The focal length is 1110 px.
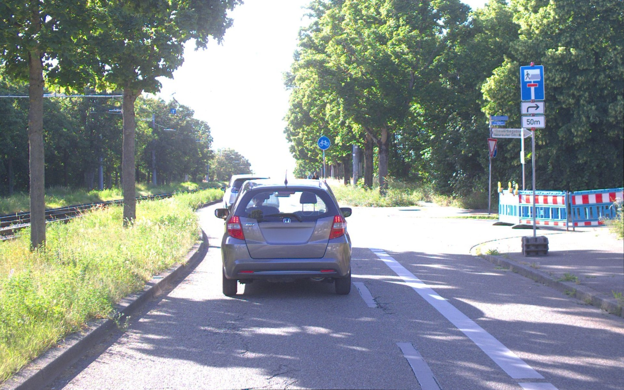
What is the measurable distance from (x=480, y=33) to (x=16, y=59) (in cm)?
3774

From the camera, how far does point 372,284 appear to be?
16.4 metres

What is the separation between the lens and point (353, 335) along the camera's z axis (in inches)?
433

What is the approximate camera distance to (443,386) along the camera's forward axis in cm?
846

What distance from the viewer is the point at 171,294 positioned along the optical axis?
586 inches

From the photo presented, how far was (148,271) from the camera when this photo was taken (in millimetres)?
15491

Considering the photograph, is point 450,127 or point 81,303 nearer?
point 81,303

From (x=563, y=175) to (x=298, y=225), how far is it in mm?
31036

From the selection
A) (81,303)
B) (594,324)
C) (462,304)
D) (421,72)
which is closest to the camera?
(81,303)

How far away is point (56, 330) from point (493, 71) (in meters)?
39.9

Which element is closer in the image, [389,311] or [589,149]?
[389,311]

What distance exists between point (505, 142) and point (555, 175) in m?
2.54

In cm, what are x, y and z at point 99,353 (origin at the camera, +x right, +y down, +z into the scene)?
(-183, 140, 968)

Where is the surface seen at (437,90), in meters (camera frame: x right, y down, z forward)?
(5.77, -4.49, 50.20)

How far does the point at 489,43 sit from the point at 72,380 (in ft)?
137

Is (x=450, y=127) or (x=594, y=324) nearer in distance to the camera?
(x=594, y=324)

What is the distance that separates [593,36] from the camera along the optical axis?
42610mm

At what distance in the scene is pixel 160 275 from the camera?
1552 centimetres

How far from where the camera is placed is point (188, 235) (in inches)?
870

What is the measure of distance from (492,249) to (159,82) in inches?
343

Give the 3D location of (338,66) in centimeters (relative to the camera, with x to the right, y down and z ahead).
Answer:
(130, -556, 5009)

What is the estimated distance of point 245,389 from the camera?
8069mm

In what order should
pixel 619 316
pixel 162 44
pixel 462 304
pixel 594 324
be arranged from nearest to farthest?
pixel 594 324
pixel 619 316
pixel 462 304
pixel 162 44
